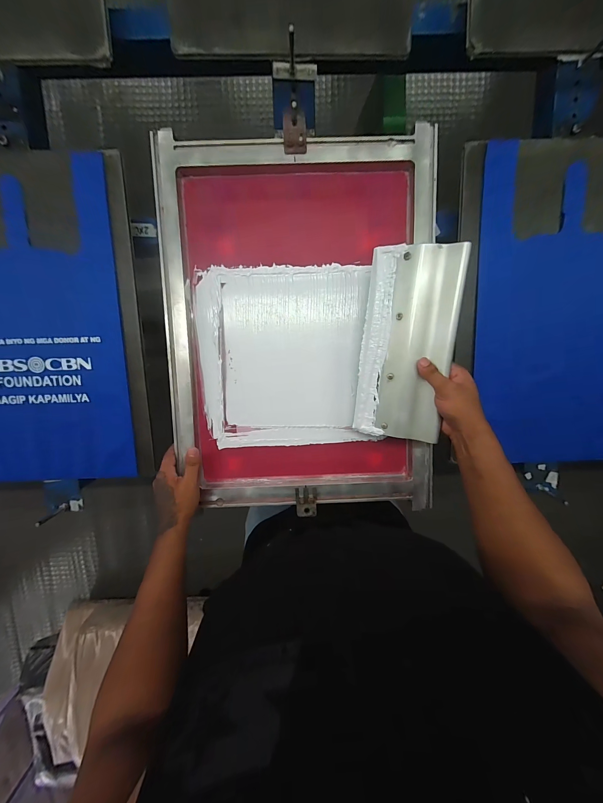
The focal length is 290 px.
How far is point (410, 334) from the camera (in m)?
0.450
